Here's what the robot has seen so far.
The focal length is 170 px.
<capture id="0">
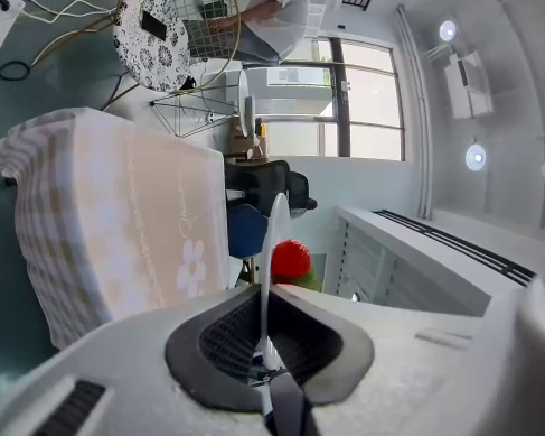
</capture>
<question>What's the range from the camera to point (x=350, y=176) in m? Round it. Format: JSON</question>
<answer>{"estimate_m": 3.7}</answer>
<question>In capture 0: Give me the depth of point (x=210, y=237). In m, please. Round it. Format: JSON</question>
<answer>{"estimate_m": 0.6}</answer>
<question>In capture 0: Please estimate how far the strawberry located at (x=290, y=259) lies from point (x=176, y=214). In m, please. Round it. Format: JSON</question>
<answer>{"estimate_m": 0.4}</answer>
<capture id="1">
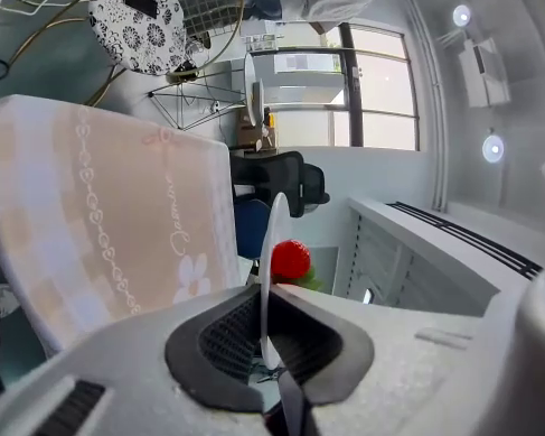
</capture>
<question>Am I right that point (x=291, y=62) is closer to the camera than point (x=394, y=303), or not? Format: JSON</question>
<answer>{"estimate": false}</answer>
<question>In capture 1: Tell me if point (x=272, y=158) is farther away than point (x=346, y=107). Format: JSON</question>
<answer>{"estimate": false}</answer>
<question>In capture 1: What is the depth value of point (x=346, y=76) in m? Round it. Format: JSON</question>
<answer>{"estimate_m": 3.1}</answer>
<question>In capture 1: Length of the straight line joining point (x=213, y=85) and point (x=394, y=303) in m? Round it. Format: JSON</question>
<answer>{"estimate_m": 4.1}</answer>
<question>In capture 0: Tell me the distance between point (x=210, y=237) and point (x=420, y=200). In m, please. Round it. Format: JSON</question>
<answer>{"estimate_m": 5.2}</answer>
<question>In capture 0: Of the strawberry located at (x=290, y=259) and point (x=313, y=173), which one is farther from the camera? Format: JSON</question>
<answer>{"estimate": "point (x=313, y=173)"}</answer>
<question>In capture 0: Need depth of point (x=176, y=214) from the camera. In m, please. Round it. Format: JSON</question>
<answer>{"estimate_m": 0.4}</answer>
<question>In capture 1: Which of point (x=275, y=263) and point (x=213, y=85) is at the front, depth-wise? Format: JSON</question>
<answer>{"estimate": "point (x=275, y=263)"}</answer>
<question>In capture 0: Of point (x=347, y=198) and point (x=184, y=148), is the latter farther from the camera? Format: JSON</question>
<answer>{"estimate": false}</answer>
